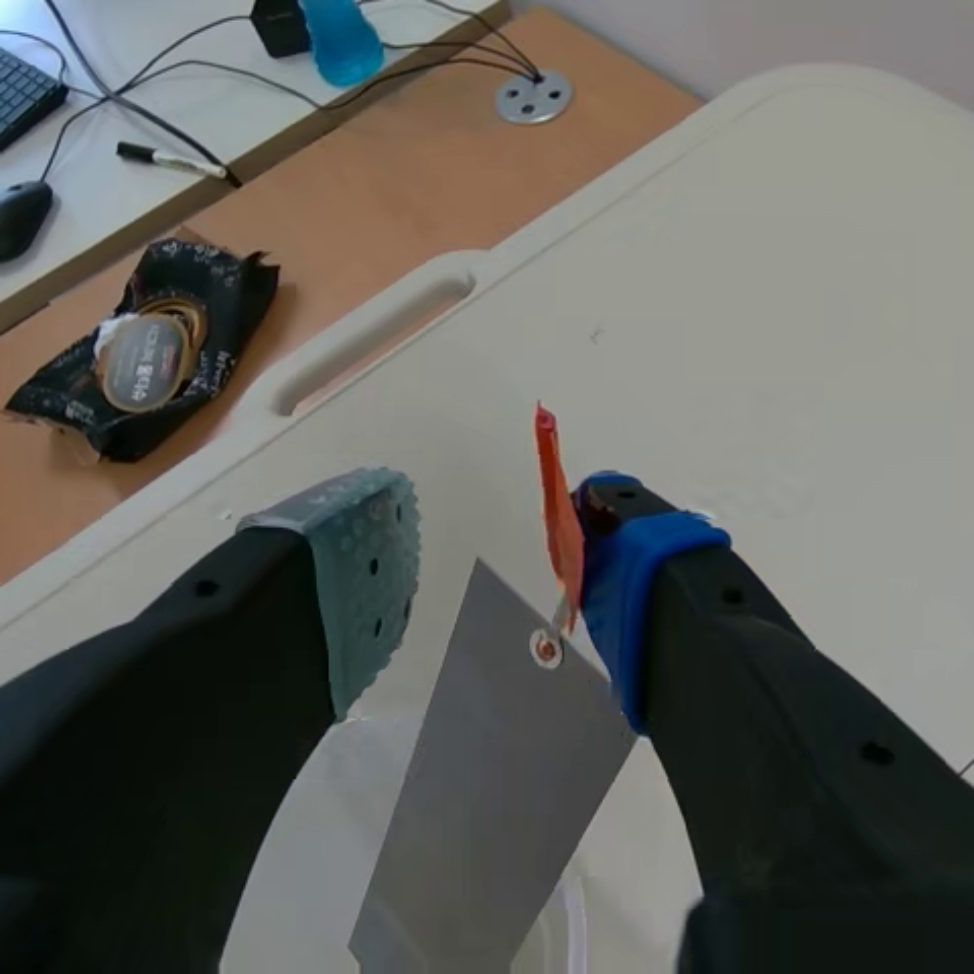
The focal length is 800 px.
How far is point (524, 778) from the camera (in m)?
0.154
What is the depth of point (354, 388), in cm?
32.9
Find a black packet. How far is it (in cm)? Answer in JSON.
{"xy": [228, 289], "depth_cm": 63.8}
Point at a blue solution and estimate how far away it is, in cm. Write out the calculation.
Position in the image: (345, 49)
Endpoints: (312, 46), (374, 32)
Apparent size = sqrt((374 - 312)^2 + (46 - 32)^2) = 64 px
Physical size: about 6.2 cm
Depth = focal length * physical size / apparent size = 800 * 6.2 / 64 = 77.5 cm
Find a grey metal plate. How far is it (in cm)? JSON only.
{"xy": [522, 749], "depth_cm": 15.2}
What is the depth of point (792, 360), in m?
0.307
